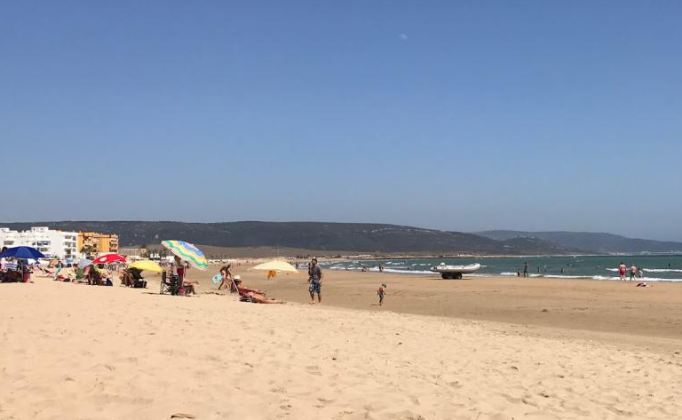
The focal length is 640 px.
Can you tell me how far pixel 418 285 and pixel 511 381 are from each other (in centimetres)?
3737

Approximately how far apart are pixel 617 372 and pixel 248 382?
4761mm

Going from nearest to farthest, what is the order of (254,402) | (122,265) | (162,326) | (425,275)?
1. (254,402)
2. (162,326)
3. (122,265)
4. (425,275)

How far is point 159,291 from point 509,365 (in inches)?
881

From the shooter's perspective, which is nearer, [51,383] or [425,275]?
[51,383]

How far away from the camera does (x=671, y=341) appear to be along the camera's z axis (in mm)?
13848

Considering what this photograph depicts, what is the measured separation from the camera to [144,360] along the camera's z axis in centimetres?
690

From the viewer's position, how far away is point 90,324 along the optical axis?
978cm

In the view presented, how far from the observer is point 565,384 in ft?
22.3

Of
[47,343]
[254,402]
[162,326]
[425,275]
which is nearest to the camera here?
[254,402]

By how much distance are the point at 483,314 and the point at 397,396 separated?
1676cm

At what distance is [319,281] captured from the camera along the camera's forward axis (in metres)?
24.6

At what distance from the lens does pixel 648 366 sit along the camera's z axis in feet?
27.5

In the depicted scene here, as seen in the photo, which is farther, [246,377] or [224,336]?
[224,336]

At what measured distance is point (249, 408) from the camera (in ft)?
17.3

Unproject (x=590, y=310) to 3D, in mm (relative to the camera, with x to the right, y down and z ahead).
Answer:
(9345, 3764, 22875)

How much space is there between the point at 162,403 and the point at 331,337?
14.6 ft

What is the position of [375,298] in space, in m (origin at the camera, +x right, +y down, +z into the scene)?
(1.73, 4.43, 31.19)

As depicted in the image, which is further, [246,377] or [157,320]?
[157,320]

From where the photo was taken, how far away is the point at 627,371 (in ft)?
25.9

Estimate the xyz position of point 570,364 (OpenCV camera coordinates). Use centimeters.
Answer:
(310, 209, 821)

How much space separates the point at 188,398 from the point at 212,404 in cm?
28

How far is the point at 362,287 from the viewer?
41511 mm
